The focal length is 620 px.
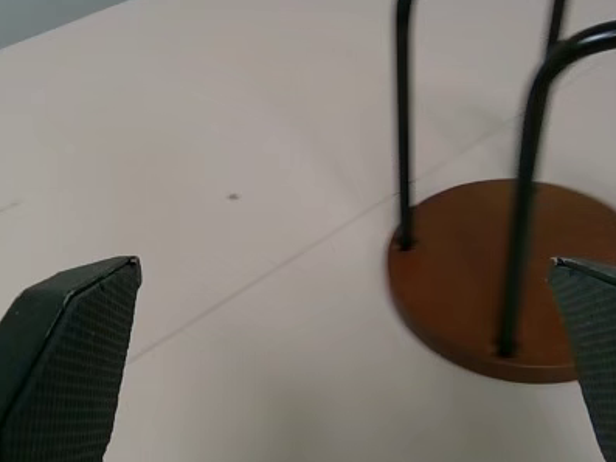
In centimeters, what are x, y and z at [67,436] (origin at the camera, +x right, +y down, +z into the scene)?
(-2.8, 2.4, 7.0)

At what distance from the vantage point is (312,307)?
0.253 m

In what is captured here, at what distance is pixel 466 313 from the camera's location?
23.2 cm

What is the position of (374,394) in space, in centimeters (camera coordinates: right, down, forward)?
(2.3, 5.8, 21.5)

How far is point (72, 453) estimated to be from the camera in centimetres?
7.1

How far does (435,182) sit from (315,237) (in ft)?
0.222

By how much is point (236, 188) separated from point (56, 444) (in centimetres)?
25.5

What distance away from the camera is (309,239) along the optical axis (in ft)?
0.934

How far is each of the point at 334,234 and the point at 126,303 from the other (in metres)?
0.193

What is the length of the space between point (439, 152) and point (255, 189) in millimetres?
97

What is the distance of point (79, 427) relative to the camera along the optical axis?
0.074 metres

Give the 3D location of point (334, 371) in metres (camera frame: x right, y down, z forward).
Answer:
(0.010, 0.052, 0.226)

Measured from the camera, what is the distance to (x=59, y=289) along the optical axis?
3.07 inches

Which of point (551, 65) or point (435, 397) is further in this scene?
point (435, 397)

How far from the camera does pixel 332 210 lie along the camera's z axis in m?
0.297

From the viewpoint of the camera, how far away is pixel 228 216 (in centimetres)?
30.3

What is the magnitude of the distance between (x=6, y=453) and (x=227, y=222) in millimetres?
243

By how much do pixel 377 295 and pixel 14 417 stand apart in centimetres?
20.4

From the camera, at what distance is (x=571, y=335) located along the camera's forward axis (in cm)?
10.1
